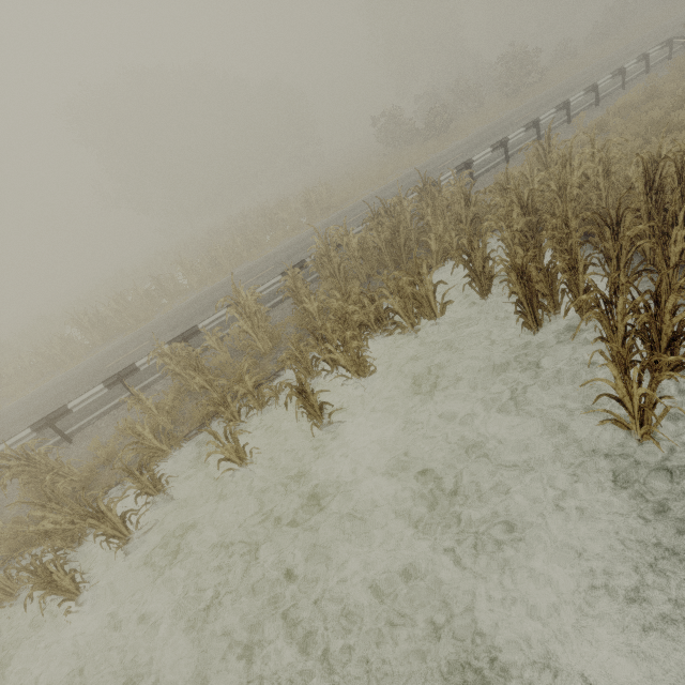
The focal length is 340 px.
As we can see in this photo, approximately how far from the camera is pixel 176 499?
7.12 metres

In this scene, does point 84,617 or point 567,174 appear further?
point 567,174

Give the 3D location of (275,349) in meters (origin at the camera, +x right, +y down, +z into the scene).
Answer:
(-1.77, 0.18, 9.05)

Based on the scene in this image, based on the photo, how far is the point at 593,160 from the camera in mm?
7719

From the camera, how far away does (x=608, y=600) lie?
325cm

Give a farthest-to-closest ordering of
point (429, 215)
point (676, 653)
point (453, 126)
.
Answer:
point (453, 126)
point (429, 215)
point (676, 653)

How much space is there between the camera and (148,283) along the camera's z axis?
29.1m

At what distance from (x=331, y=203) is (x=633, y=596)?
73.8 feet

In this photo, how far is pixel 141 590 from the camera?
569cm

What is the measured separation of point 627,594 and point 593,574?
275mm

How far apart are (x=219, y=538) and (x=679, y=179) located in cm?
932

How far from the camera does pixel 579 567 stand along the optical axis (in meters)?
3.53

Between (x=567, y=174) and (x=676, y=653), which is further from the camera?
(x=567, y=174)

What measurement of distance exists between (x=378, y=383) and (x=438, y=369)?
51.7 inches

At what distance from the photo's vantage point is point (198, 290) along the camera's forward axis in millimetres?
18391

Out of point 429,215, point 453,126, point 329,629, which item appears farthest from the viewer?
point 453,126

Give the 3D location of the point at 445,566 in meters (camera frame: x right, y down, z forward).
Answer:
(1.25, 2.71, 4.14)

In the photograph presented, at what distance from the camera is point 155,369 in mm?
10906

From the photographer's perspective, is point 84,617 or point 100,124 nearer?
point 84,617

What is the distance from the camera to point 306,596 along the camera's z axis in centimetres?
456

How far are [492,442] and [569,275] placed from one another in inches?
111
